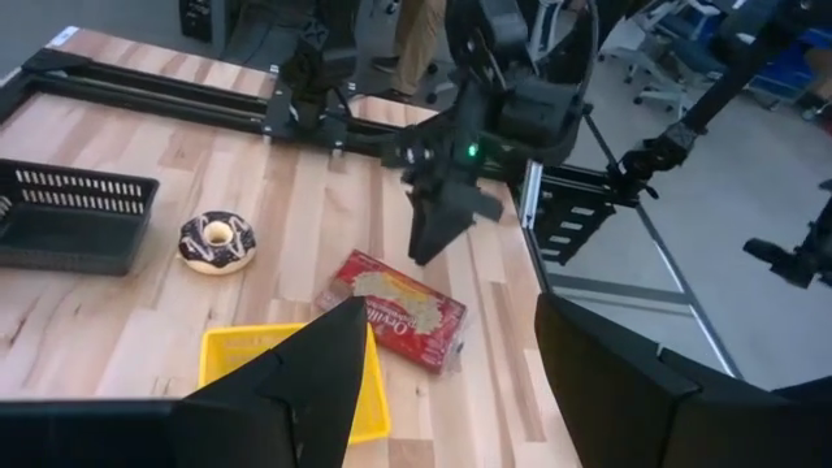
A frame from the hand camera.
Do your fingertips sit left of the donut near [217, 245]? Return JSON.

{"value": false}

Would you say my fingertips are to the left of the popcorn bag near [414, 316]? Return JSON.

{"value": false}

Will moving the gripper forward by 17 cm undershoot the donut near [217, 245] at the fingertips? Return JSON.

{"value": true}

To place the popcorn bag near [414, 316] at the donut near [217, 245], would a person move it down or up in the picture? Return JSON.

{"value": "up"}

